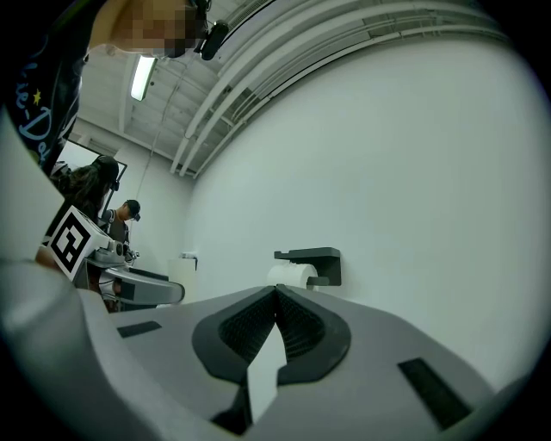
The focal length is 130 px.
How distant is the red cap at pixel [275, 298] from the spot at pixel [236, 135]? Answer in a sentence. I can't tell, because I don't see any red cap.
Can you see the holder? yes
